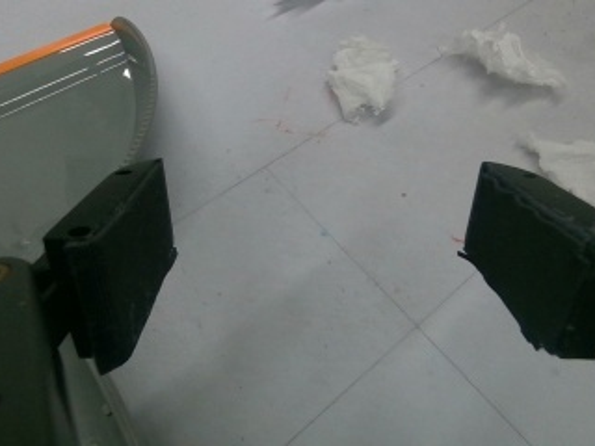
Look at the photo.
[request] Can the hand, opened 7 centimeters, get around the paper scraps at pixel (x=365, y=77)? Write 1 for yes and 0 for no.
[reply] 1
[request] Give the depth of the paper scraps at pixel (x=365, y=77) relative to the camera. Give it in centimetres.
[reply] 20.2 centimeters
